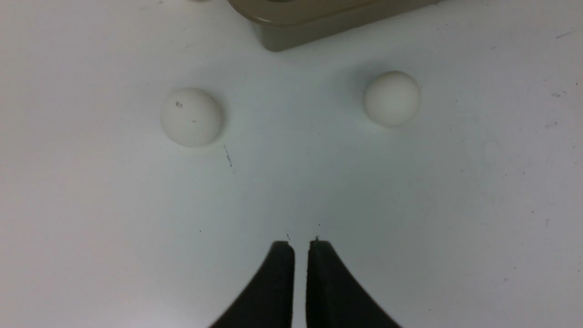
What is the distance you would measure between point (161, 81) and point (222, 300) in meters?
0.165

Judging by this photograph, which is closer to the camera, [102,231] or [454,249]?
[102,231]

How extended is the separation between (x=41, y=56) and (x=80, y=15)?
0.044m

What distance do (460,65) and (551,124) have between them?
0.090 metres

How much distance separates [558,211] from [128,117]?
0.335 metres

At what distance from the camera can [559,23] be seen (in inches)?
14.96

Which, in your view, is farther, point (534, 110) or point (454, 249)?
point (534, 110)

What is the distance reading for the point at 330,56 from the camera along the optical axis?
33.6 cm

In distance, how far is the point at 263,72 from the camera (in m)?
0.323

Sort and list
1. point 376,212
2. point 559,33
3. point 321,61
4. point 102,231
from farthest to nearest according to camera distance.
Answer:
point 559,33 → point 321,61 → point 376,212 → point 102,231

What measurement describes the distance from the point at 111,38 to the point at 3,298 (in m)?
0.194

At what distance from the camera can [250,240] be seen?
284 millimetres

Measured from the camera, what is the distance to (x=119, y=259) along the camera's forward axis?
269mm

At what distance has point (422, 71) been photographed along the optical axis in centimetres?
34.3

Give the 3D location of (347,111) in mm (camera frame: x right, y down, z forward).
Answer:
(43, -45, 323)

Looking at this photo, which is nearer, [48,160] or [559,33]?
[48,160]

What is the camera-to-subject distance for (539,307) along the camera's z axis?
300 millimetres

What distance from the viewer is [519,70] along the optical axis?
0.357 m

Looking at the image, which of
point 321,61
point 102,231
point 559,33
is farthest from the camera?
point 559,33

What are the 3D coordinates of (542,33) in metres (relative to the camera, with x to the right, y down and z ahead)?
(0.225, -0.123, 0.374)

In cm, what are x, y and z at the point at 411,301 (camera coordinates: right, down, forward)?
(8.2, 9.2, 28.8)

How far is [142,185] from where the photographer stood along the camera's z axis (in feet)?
0.936

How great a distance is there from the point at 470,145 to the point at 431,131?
0.110ft
